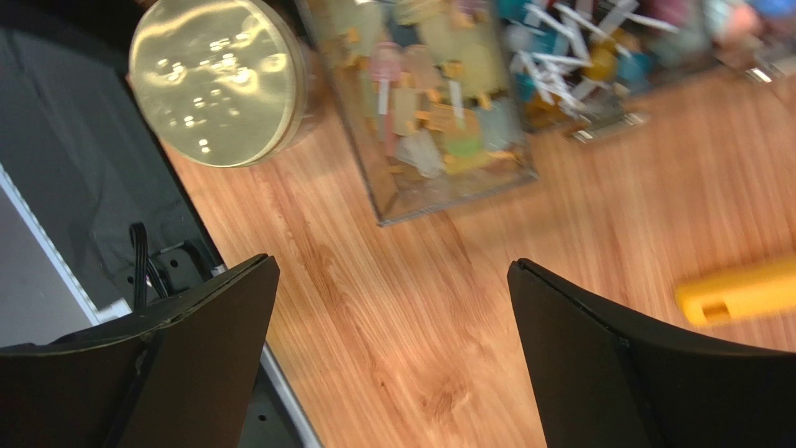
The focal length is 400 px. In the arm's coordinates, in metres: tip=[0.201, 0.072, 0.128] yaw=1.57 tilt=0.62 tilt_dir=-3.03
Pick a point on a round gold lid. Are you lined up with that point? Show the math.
Round gold lid: at (216, 66)
Where the gripper would land, going straight down: (404, 217)
Error right in the picture: about -0.084 m
Error up in the picture: about 0.079 m
Picture right, in the arm's axes = (cos(yaw), sin(yaw)) = (cos(1.57), sin(1.57)) = (0.001, 1.000)
Picture up, in the arm's axes = (-sin(yaw), cos(yaw)) = (-1.000, 0.001)
Move = error right * picture right + error up * picture up = -0.084 * (0.001, 1.000) + 0.079 * (-1.000, 0.001) = (-0.079, -0.084) m
Target = tip + move = (0.201, 0.072) + (-0.079, -0.084) = (0.122, -0.012) m
Length of the move = sqrt((-0.079)^2 + (-0.084)^2) = 0.115 m
Lined up (within 0.02 m)? 0.115 >= 0.02, so no
